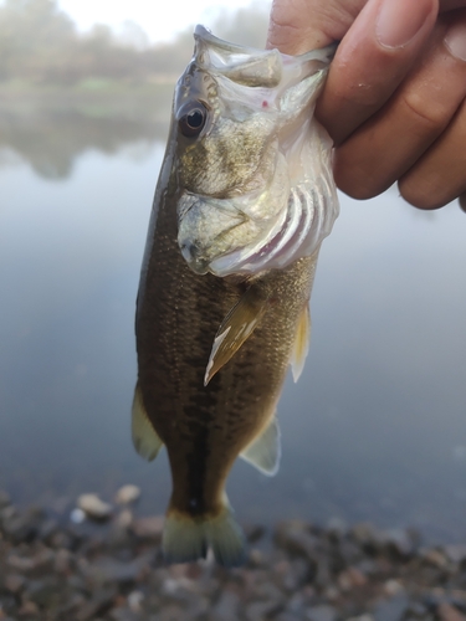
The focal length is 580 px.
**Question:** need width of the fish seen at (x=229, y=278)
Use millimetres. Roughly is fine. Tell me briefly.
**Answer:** Around 50 millimeters across.

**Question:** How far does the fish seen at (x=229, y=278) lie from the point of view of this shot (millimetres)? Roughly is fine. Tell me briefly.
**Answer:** 171 millimeters from the camera.

